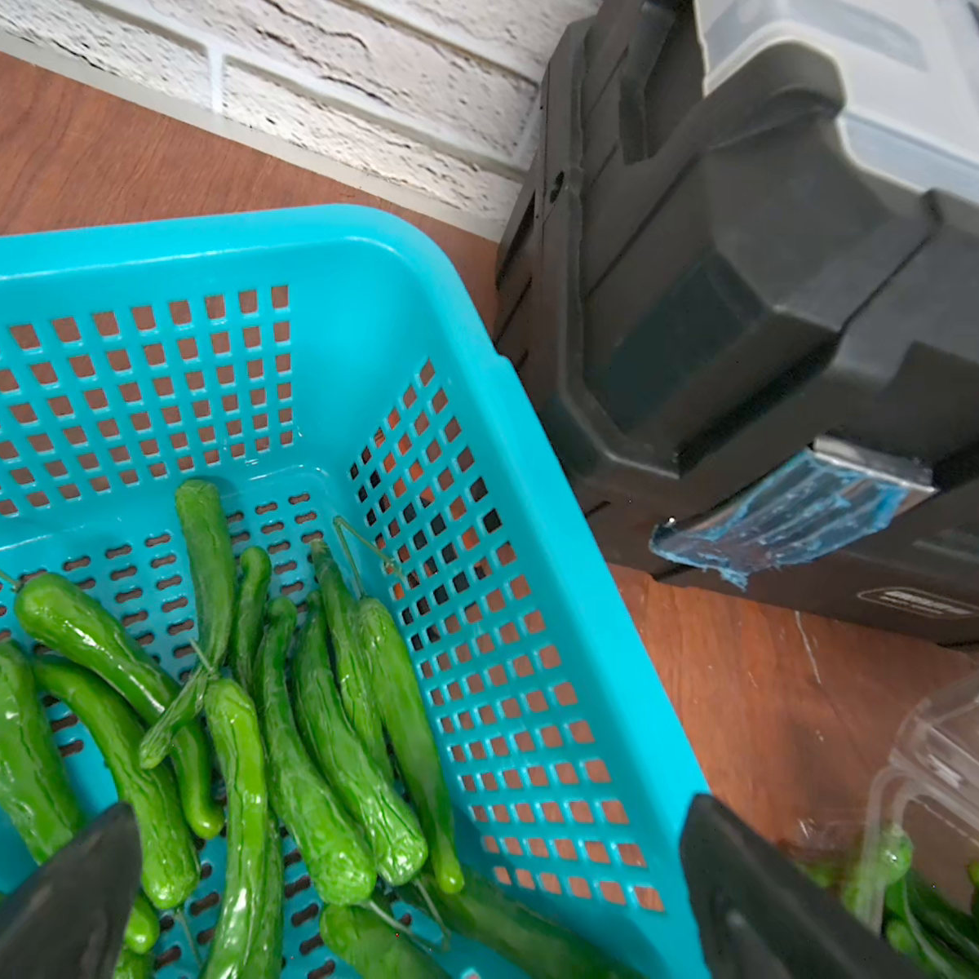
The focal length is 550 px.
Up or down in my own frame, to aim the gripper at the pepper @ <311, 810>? down
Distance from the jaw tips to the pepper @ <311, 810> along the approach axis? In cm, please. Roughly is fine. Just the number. 5
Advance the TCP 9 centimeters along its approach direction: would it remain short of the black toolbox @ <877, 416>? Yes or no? no
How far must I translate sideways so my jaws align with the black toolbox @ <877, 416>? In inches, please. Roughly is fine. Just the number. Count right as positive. +5
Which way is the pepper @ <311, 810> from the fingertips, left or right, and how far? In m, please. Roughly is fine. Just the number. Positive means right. -0.03
